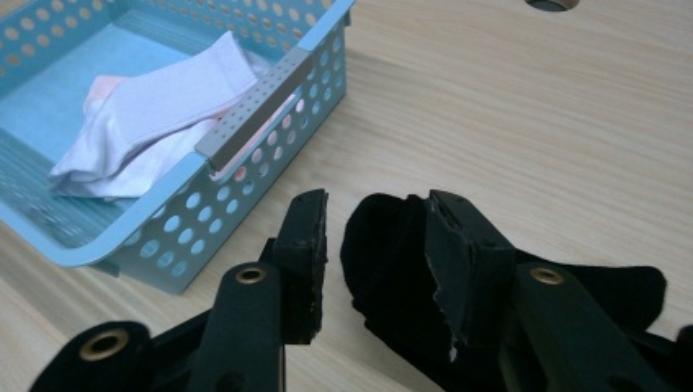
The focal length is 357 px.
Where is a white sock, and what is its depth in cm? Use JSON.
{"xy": [166, 106], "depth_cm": 25.6}
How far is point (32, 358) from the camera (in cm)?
19.7
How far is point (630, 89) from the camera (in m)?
0.264
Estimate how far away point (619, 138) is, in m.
0.243
